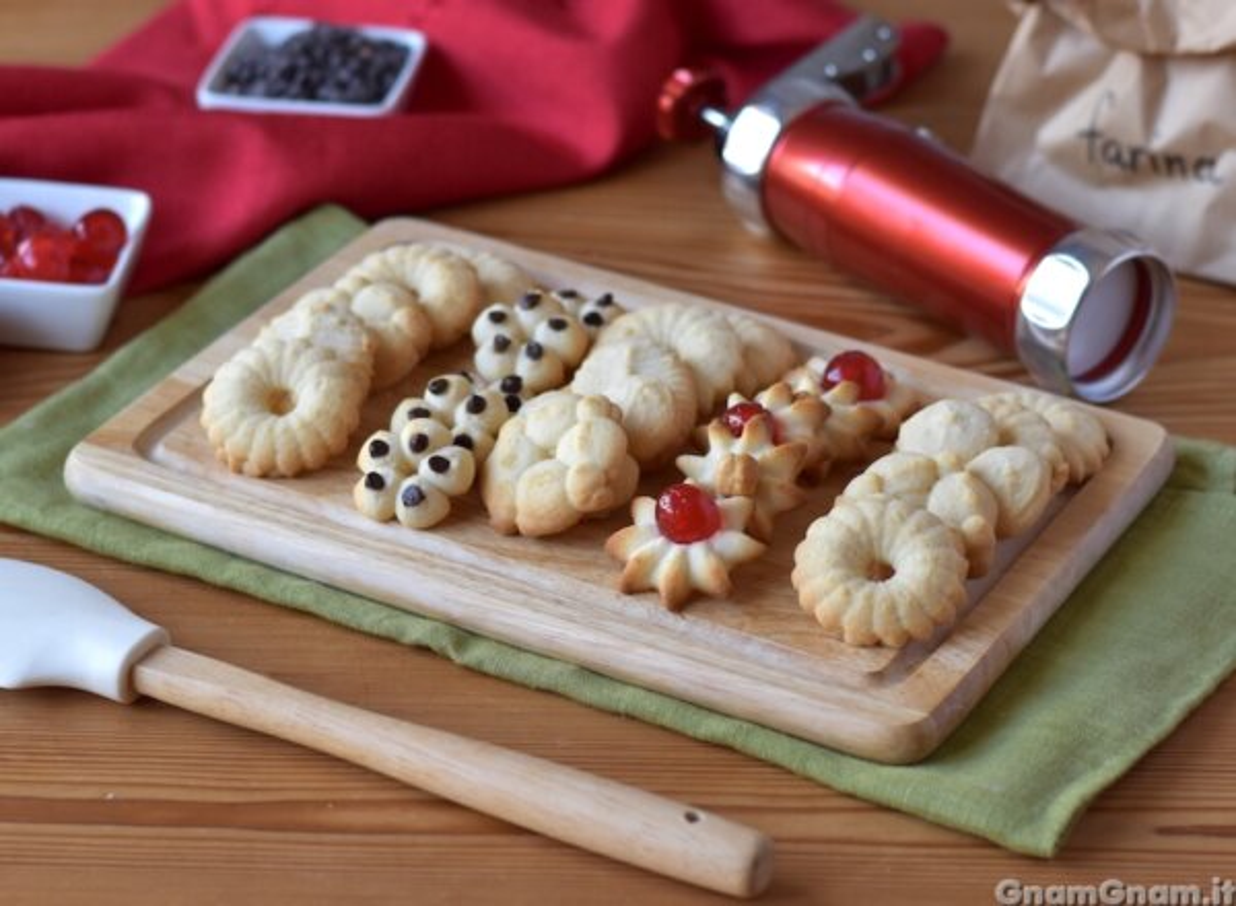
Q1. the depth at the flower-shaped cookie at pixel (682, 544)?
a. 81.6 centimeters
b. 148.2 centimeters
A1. a

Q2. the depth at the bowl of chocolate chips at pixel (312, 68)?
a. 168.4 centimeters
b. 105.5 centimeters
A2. b

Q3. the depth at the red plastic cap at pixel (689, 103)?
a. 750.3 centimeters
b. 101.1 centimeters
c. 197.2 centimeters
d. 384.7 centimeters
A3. b

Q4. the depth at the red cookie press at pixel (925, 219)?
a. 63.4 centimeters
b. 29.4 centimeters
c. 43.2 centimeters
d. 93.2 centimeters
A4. d

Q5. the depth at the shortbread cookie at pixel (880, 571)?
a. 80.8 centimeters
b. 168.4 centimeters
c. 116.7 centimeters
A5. a

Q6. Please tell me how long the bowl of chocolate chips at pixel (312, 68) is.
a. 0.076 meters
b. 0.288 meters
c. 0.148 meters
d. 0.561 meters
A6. a

